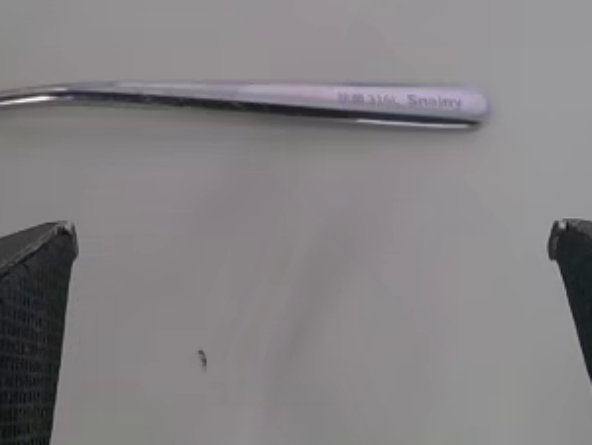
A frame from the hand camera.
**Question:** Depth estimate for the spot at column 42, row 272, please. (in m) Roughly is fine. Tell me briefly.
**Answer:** Maybe 0.09 metres.

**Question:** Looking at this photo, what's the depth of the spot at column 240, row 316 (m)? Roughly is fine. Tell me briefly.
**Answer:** Estimated at 0.16 metres.

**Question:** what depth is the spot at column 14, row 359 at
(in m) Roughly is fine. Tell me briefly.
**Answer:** Close to 0.07 metres.

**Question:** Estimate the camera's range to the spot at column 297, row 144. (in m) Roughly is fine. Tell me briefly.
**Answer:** It's roughly 0.19 metres from the lens.

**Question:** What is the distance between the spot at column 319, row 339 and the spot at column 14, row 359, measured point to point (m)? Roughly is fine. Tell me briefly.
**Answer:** 0.10 metres or so.

